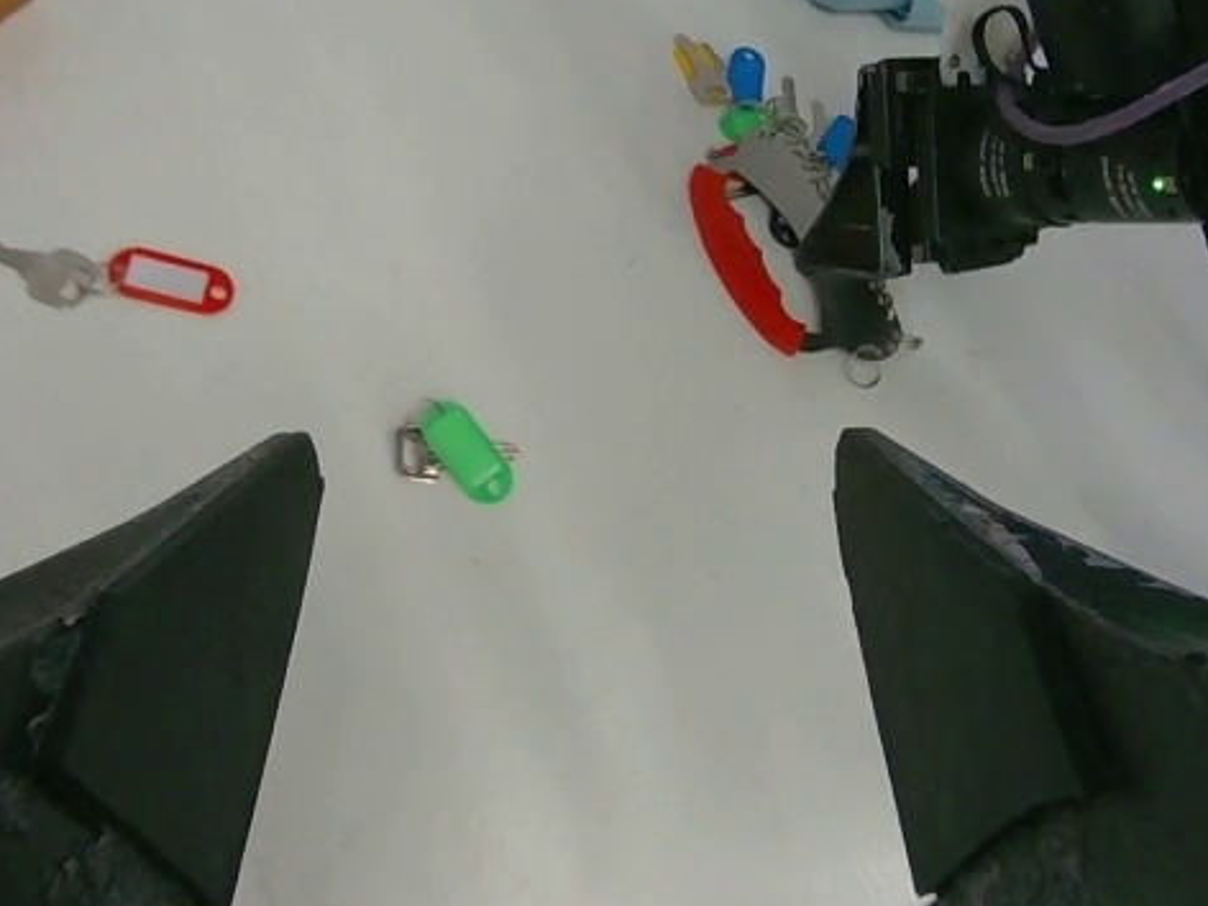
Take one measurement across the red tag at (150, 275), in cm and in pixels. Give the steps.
Real span ≈ 5.0 cm
Endpoints: (105, 265), (235, 295)
Apparent span = √((235 − 105)² + (295 − 265)²) = 133 px
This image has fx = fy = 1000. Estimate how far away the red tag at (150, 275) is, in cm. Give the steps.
Distance from the camera = focal length × real span ÷ apparent span = 1000 × 5.0 ÷ 133 = 37.6 cm
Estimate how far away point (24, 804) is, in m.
0.070
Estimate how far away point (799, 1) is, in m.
0.662
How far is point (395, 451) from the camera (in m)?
0.402
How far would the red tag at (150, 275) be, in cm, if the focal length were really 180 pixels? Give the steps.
Distance from the camera = focal length × real span ÷ apparent span = 180 × 5.0 ÷ 133 = 6.8 cm
